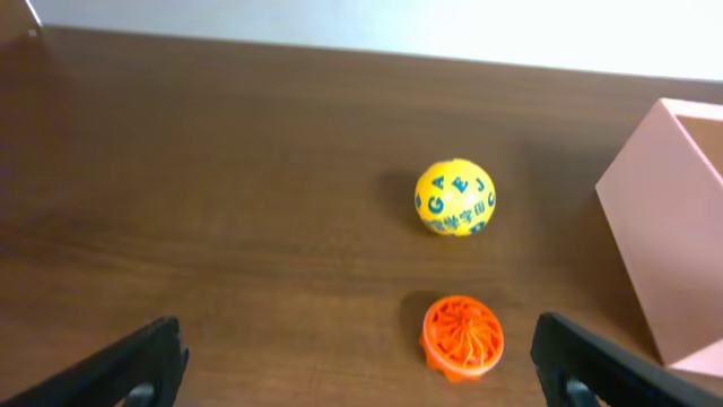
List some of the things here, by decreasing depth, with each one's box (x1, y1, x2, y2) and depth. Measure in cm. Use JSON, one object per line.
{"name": "pink box", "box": [596, 99, 723, 376], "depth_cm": 28.2}
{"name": "yellow ball", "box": [415, 158, 496, 236], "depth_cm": 27.8}
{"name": "orange plastic juicer", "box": [420, 295, 504, 382], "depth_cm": 23.8}

